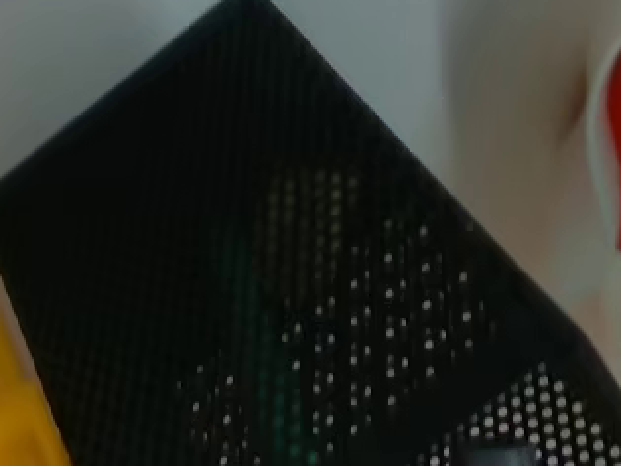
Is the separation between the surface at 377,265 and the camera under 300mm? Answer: yes
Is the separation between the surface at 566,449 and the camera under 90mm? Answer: no
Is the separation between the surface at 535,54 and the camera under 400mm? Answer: yes
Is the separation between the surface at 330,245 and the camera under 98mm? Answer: no
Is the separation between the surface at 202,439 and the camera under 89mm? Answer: no
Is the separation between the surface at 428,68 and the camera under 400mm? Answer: yes
